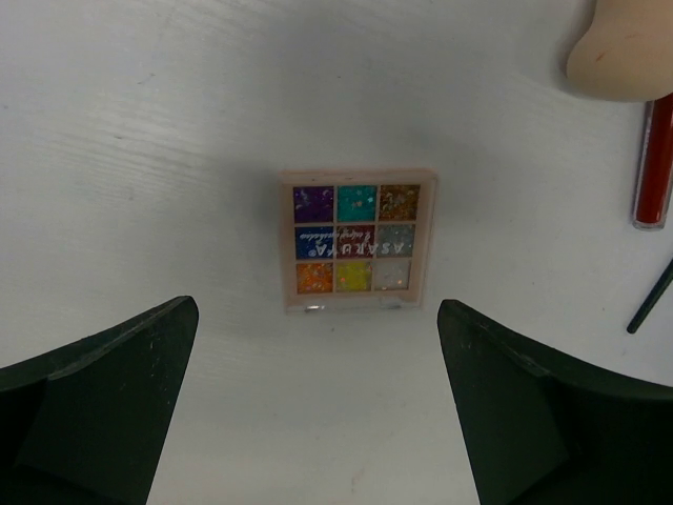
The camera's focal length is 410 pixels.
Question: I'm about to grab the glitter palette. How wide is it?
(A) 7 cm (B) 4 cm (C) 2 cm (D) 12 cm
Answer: A

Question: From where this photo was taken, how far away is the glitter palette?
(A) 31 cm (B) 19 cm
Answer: B

